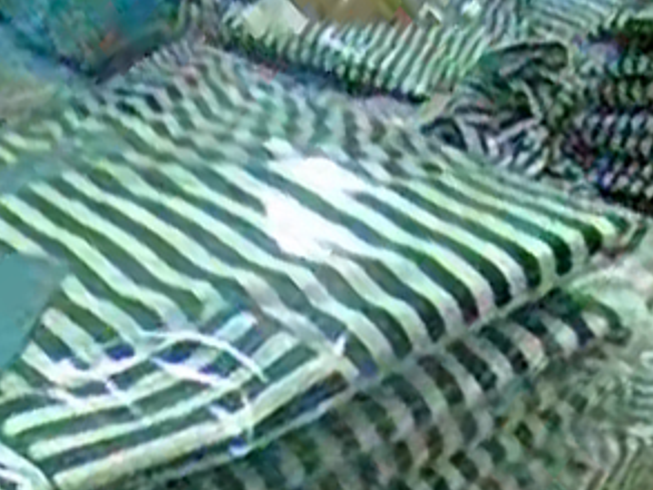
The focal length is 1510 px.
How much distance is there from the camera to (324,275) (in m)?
0.471

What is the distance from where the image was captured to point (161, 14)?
1597 mm

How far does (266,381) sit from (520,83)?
0.853 meters

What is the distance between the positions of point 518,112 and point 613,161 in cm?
8.6

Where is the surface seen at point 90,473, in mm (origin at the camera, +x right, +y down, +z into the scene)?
(-63, 61, 398)

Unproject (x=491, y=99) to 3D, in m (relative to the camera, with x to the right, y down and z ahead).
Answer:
(0.134, -0.119, 1.255)

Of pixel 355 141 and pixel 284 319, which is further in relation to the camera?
pixel 355 141

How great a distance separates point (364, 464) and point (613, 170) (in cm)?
81.3

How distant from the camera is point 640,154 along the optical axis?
4.040 ft

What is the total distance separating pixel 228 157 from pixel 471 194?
3.44 inches

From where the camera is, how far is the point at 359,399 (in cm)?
45.1

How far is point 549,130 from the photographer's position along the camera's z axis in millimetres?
1258

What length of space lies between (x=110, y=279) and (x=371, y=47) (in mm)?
1039

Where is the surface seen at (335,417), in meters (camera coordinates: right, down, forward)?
(0.003, 0.051, 0.449)

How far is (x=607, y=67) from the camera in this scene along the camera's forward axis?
124.1 centimetres

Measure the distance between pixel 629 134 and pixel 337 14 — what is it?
0.426 meters

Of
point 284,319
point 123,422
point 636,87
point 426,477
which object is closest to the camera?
point 123,422

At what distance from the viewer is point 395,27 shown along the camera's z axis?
151.7 cm

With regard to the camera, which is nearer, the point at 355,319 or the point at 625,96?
the point at 355,319

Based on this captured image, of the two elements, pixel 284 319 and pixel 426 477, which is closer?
pixel 284 319

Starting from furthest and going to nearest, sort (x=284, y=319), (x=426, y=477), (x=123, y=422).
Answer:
(x=426, y=477) → (x=284, y=319) → (x=123, y=422)

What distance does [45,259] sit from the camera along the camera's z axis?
1.549 ft

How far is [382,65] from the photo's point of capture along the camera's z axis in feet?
4.876
